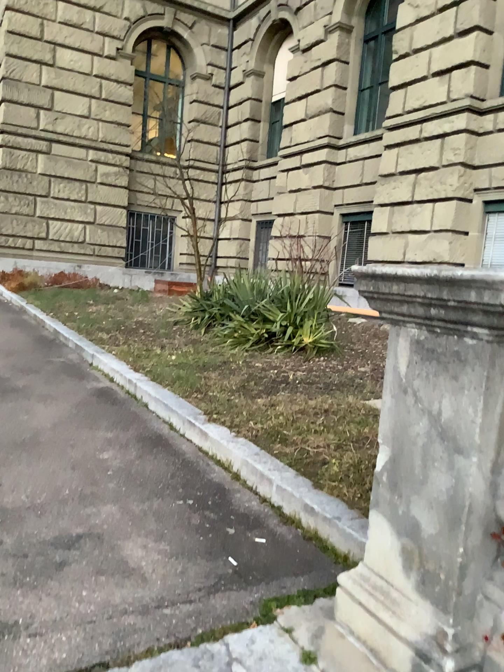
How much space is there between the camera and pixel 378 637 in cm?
148

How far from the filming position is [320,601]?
1.77 m

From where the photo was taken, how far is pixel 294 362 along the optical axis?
16.0 feet

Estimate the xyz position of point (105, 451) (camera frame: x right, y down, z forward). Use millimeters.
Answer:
(-772, 650, 2939)

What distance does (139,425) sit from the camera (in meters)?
3.45

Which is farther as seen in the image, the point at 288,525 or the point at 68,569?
the point at 288,525

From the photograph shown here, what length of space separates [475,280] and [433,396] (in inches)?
13.1

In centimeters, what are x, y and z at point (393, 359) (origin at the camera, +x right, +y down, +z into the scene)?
(40, 9, 155)

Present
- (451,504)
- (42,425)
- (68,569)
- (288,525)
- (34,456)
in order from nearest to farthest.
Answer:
(451,504) < (68,569) < (288,525) < (34,456) < (42,425)

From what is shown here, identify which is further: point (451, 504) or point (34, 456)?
point (34, 456)

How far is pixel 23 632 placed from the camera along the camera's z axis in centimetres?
150

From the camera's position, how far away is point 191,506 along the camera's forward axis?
2385 millimetres

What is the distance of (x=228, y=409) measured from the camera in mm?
3467

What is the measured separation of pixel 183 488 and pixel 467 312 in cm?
171

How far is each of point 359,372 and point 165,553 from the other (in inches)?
107

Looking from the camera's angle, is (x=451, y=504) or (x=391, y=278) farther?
(x=391, y=278)

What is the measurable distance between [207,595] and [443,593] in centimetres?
73

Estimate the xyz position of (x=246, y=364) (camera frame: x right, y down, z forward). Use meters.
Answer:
(-0.04, 0.31, 4.80)

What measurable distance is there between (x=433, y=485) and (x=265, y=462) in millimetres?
1331

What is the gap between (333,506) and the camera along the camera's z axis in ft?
7.38

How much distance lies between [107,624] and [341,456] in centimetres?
140

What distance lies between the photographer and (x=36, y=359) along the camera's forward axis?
4.94 meters

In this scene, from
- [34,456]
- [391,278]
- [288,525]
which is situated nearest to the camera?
[391,278]
